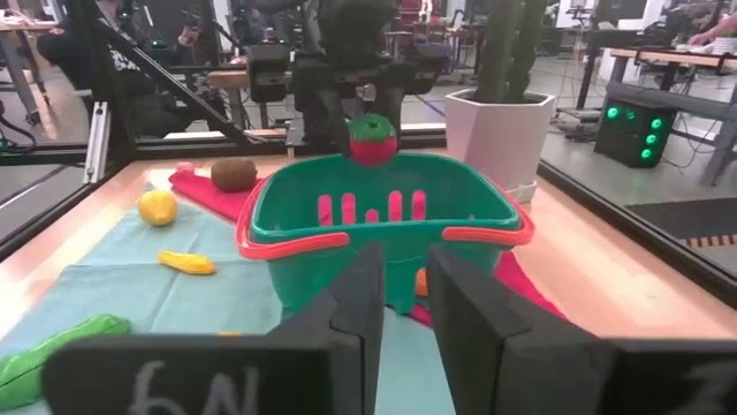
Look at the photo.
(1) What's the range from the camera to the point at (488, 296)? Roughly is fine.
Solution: Maybe 7 cm.
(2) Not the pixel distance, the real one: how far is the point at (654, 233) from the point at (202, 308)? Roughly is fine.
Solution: approx 49 cm
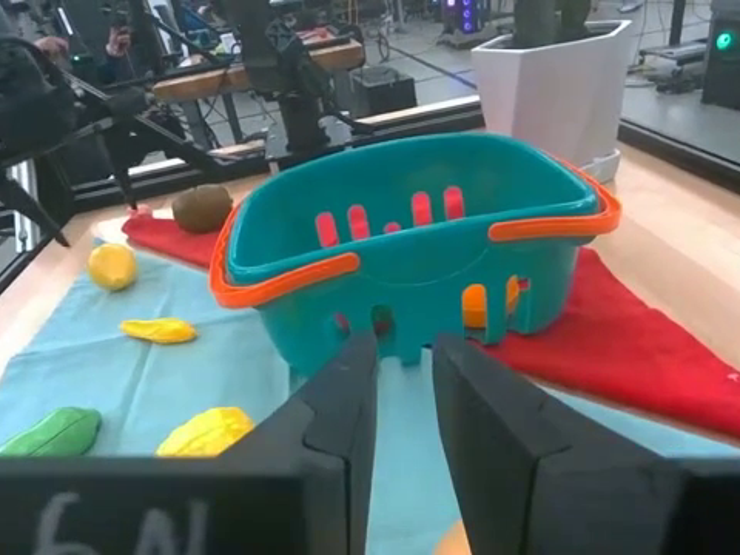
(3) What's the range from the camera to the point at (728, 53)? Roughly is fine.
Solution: Maybe 264 cm.
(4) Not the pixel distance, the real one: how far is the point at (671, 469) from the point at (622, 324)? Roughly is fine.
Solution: approx 31 cm
